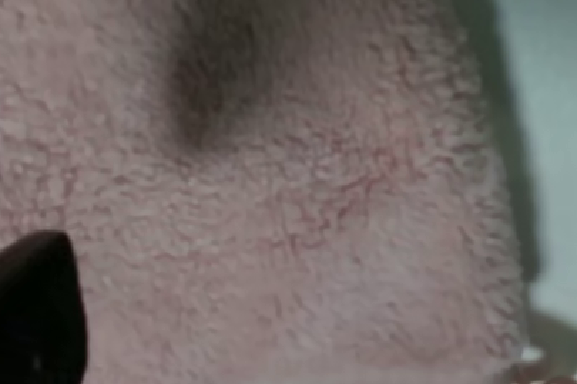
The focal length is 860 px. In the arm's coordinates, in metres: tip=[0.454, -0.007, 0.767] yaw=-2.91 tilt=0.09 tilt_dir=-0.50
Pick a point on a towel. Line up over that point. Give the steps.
Towel: at (205, 68)
Spot straight below the gripper: (429, 209)
Error right in the image ~ -0.036 m
Error up in the image ~ 0.024 m
Image right, in the arm's axes = (cos(yaw), sin(yaw)) = (cos(-2.91), sin(-2.91)) = (-0.973, -0.230)
Image up, in the arm's axes = (-sin(yaw), cos(yaw)) = (0.230, -0.973)
Move = error right * image right + error up * image up = -0.036 * (-0.973, -0.230) + 0.024 * (0.230, -0.973) = (0.041, -0.015) m
Goal = tip + move = (0.454, -0.007) + (0.041, -0.015) = (0.495, -0.022) m
Length of the move = sqrt(0.041**2 + (-0.015)**2) = 0.044 m
Already lined up (within 0.02 m)? 0.044 >= 0.02, so no
